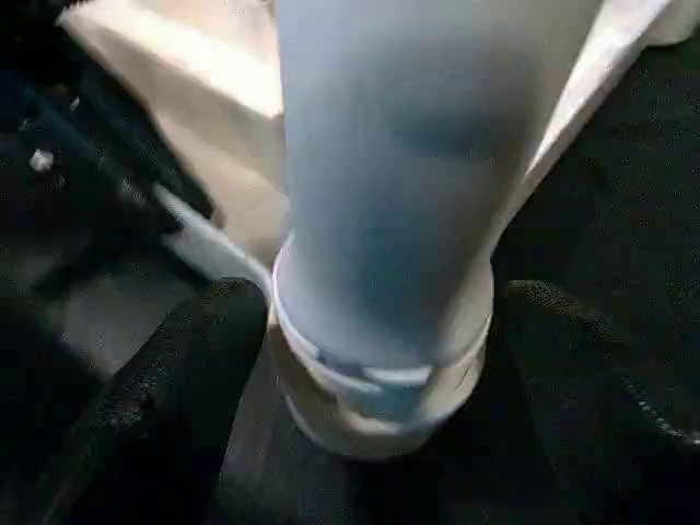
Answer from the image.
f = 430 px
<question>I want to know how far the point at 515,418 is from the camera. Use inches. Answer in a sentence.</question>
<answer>From where the picture was taken, the point at 515,418 is about 6.5in away.</answer>
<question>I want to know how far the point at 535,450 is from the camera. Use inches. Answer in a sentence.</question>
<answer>From where the picture was taken, the point at 535,450 is about 6.2in away.</answer>
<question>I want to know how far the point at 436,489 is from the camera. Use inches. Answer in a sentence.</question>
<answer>From where the picture was taken, the point at 436,489 is about 5.9in away.</answer>
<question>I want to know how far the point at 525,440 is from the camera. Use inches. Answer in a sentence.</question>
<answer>From where the picture was taken, the point at 525,440 is about 6.3in away.</answer>
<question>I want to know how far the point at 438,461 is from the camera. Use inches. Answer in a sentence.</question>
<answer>From where the picture was taken, the point at 438,461 is about 6.1in away.</answer>
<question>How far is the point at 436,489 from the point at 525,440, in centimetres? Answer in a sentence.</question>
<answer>The point at 436,489 and the point at 525,440 are 3.9cm apart.</answer>
